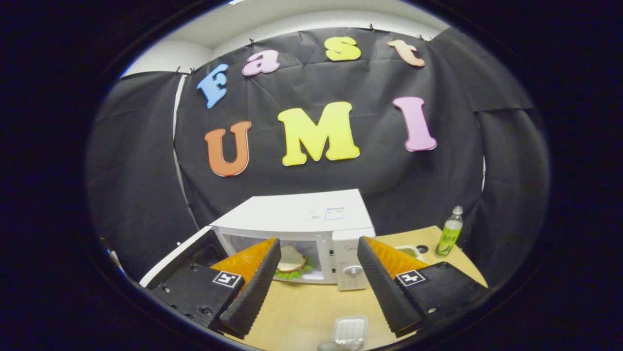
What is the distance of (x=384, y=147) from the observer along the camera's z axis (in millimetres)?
636

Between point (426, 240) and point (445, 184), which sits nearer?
point (426, 240)

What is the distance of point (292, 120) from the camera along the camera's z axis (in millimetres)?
692

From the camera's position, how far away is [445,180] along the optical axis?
1.901ft

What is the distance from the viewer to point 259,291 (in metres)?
0.07

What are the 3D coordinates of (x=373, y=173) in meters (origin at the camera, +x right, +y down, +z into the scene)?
(0.269, -0.028, 0.661)

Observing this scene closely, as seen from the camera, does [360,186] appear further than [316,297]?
Yes

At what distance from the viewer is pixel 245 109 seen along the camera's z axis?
69.8 cm

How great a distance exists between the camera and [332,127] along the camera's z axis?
67.7cm

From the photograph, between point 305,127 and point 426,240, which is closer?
point 426,240

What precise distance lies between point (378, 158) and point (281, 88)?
2.034 ft

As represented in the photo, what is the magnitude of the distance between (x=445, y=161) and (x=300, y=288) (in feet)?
2.86

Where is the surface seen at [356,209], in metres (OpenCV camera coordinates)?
(0.112, 0.090, 0.387)

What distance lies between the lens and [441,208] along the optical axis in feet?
1.99

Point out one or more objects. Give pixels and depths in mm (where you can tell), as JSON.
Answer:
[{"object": "microwave oven", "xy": [302, 219], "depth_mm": 366}, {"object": "white tray", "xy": [350, 331]}, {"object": "green bottle", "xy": [450, 236]}]

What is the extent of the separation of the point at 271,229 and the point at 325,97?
68.1cm

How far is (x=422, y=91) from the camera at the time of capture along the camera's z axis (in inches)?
20.36

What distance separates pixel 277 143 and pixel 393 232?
767 mm
